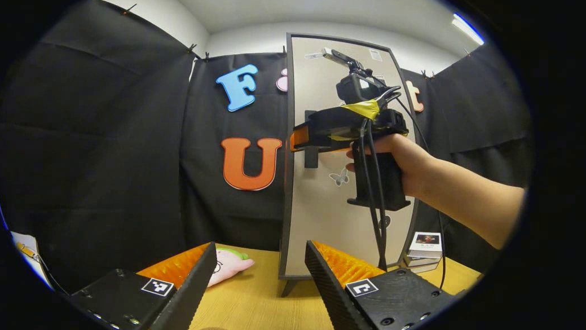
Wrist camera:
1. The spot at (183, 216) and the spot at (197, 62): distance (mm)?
roughly 1049 mm
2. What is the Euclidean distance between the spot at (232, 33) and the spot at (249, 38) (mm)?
roughly 254 mm
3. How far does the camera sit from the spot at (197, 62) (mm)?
roughly 837 mm
